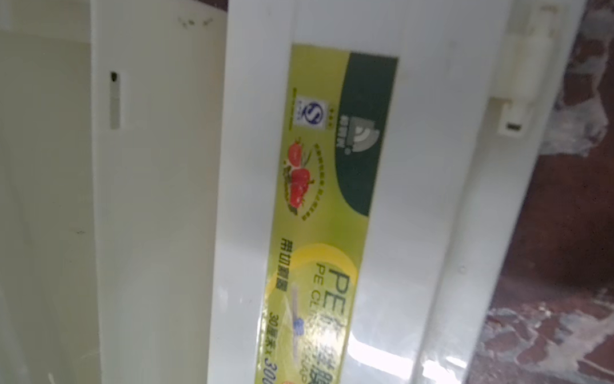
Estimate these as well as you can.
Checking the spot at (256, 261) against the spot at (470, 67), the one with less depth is the spot at (470, 67).
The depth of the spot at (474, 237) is 0.102 metres.
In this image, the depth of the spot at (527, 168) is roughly 0.097 metres.
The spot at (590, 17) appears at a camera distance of 0.105 metres.
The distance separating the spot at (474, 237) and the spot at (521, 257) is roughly 0.032 metres.
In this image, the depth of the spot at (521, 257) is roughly 0.122 metres.
